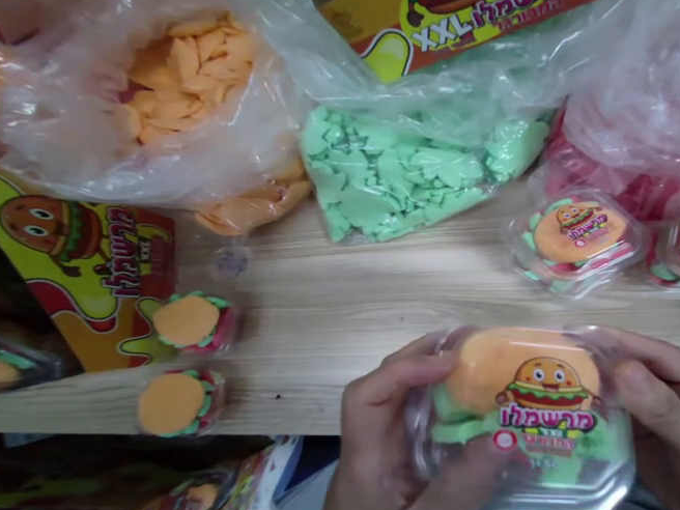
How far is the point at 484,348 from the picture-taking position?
0.113m

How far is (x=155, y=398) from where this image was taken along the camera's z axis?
0.345 meters

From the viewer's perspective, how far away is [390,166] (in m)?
0.303

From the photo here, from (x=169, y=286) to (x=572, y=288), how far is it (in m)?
0.411

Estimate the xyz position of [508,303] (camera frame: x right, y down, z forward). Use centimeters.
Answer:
(14.9, 5.9, 26.6)

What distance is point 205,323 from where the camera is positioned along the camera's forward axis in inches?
13.55

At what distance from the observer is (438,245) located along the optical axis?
31.4cm

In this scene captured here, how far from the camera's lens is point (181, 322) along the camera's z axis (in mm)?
355

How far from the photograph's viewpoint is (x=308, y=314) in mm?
353

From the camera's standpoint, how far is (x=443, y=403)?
119 mm

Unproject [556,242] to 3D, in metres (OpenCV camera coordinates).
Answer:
(0.143, -0.012, 0.189)

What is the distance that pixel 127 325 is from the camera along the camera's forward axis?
1.237 feet

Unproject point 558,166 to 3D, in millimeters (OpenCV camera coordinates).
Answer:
(190, -108, 252)

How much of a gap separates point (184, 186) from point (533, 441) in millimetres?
326

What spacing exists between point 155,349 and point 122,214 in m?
0.182

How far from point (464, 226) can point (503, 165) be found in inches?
3.26
